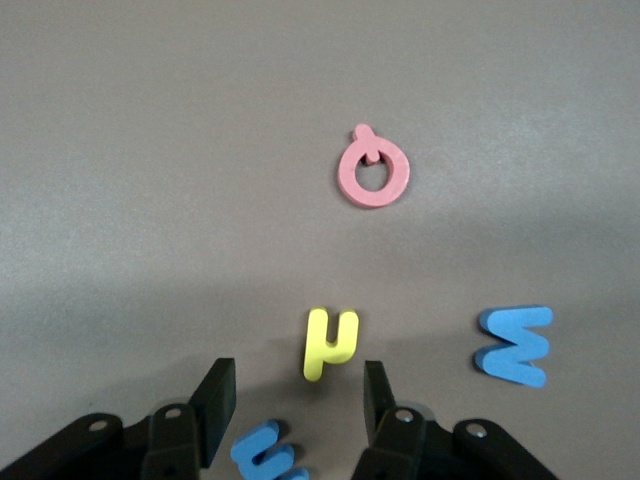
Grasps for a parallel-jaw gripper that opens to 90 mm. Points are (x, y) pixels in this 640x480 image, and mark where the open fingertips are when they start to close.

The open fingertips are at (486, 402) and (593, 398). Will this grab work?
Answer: No

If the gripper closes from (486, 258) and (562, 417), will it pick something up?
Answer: Yes

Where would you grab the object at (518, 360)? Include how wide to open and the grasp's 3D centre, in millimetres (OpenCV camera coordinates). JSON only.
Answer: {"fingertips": [[456, 334], [563, 346]], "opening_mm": 54, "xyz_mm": [91, 47, 188]}

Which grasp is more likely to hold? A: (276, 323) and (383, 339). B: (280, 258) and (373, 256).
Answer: A

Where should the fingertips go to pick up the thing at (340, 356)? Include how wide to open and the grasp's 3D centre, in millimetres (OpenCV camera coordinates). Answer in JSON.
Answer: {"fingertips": [[284, 339], [376, 342]], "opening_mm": 44, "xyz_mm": [3, 46, 185]}

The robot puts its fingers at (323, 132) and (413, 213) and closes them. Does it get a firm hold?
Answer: Yes

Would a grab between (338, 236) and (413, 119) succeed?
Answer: Yes

